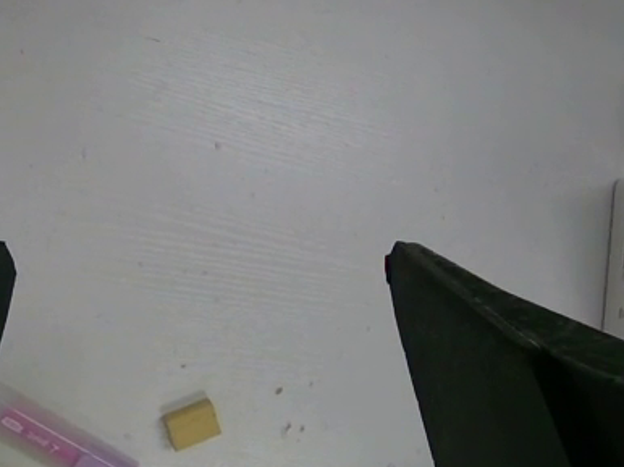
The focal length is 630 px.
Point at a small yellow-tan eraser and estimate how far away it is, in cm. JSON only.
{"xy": [193, 424], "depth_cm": 40.8}
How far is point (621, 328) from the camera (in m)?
0.502
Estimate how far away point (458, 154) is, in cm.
48.1
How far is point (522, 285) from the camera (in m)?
0.495
